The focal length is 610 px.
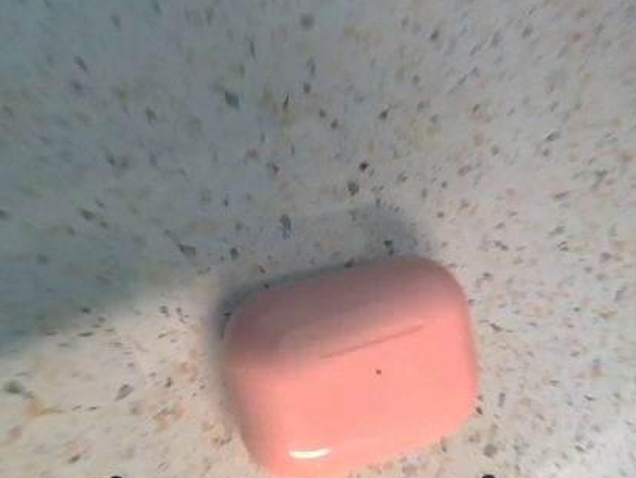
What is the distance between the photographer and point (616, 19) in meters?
0.19

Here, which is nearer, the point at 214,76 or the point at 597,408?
the point at 214,76

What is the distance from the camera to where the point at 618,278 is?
0.19 meters

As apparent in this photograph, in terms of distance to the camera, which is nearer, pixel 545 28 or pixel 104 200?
pixel 104 200

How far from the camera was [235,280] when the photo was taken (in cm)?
14.1

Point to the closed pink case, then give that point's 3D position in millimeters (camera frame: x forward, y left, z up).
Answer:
(348, 365), at (127, -6, -27)

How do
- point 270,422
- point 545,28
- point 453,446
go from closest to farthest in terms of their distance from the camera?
point 270,422 < point 453,446 < point 545,28

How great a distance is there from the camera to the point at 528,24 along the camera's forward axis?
17.8 cm

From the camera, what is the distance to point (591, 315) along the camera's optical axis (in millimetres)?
181

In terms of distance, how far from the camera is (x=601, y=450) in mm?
180

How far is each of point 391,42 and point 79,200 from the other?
0.09 metres

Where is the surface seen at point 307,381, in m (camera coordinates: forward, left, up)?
(0.124, 0.002, -0.030)

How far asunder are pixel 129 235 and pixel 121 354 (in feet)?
0.09

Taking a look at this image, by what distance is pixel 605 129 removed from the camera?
187 mm

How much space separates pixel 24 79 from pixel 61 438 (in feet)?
0.25

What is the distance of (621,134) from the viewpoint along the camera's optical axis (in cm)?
18.9

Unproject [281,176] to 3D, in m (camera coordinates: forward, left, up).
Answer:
(0.147, 0.009, 0.015)

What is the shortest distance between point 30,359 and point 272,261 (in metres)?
0.06
